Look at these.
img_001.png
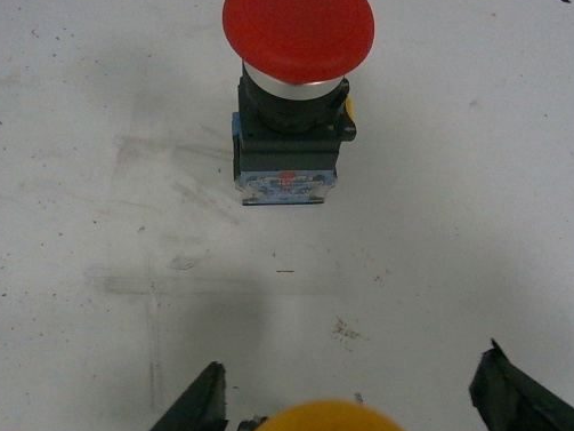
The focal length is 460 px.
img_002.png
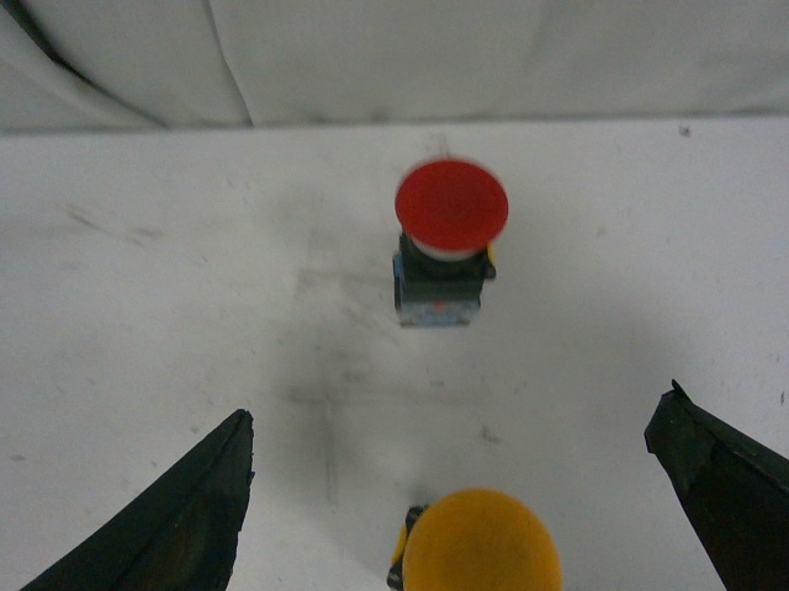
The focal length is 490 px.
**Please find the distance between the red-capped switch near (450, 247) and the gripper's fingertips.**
roughly 0.071 m

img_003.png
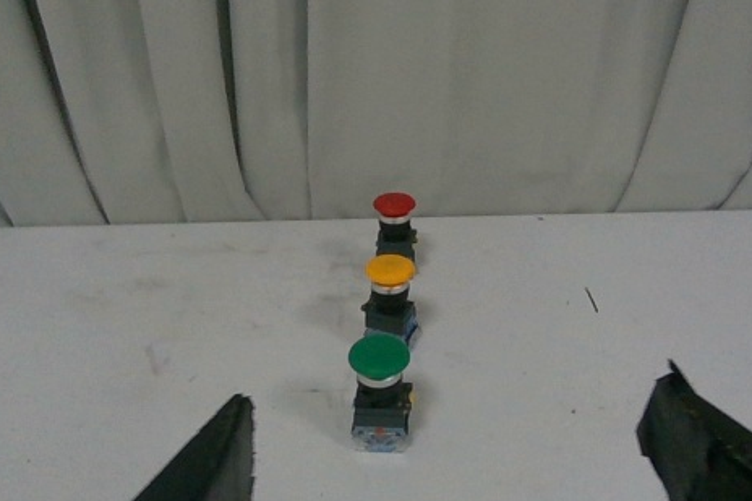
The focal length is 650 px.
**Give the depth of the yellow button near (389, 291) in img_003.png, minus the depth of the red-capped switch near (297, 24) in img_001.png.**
0.370 m

